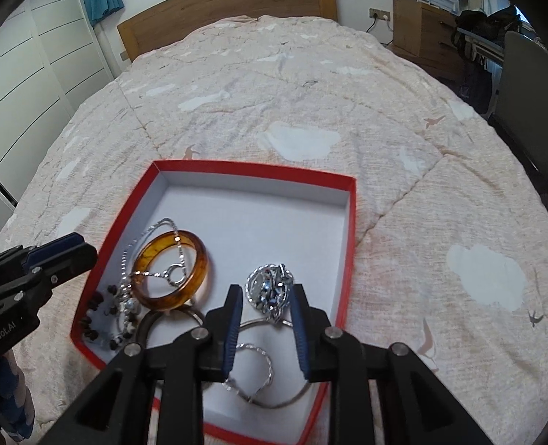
Query: What's the depth to point (246, 278)?
Result: 17.0 centimeters
Query: What's the depth to point (354, 78)?
Result: 38.2 centimeters
Query: What's the depth to point (280, 334)?
Result: 14.5 centimeters
Query: What's the depth to point (317, 301)?
Result: 15.5 centimeters
